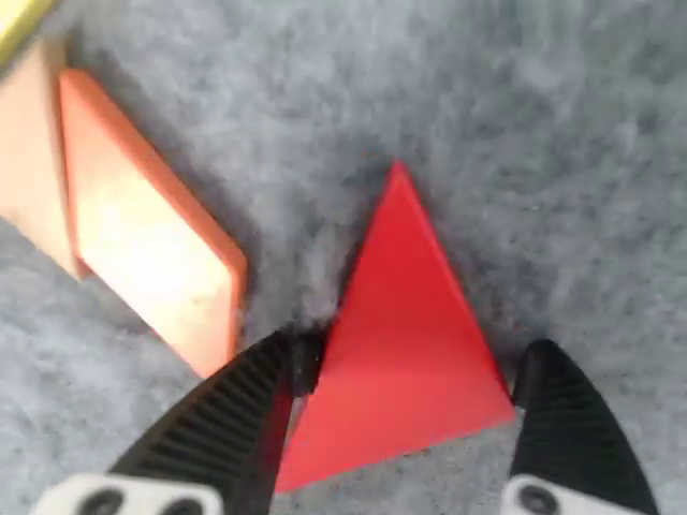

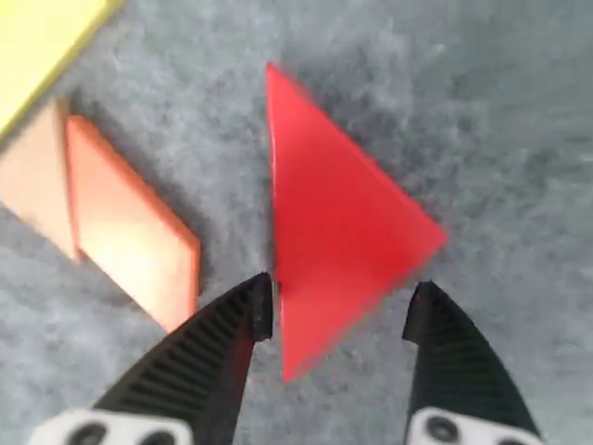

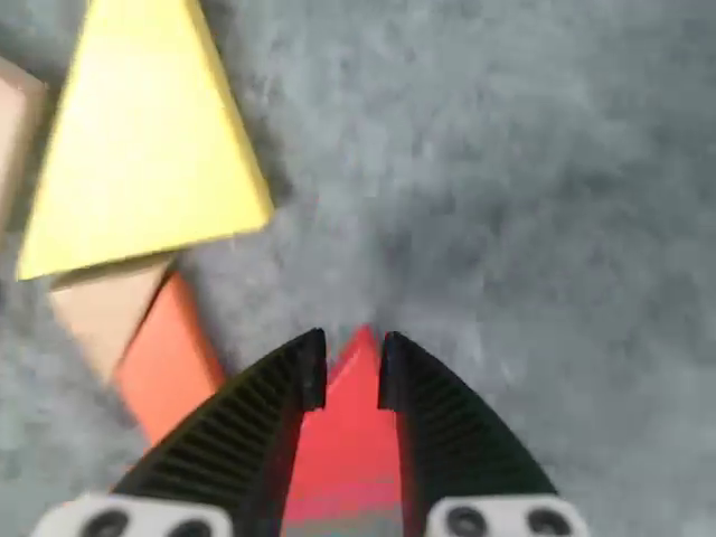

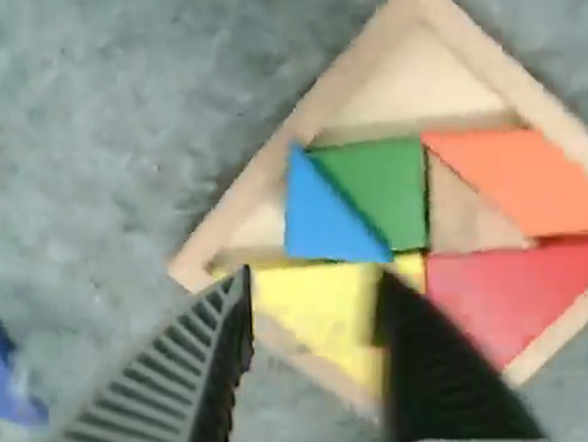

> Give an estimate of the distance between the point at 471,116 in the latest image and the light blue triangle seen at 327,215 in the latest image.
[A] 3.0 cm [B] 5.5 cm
[B]
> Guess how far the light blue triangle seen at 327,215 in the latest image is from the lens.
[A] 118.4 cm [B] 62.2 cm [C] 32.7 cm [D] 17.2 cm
[D]
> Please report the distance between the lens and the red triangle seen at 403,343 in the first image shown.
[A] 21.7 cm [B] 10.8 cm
[B]
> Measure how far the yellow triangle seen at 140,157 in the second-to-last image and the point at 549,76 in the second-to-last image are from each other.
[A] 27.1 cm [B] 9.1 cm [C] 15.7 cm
[B]
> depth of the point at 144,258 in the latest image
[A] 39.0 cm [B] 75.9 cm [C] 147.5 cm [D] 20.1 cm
[D]
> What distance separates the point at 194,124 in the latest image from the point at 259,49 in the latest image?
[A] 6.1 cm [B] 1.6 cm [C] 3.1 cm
[C]
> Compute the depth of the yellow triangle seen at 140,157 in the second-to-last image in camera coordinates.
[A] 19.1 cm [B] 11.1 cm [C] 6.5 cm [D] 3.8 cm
[B]
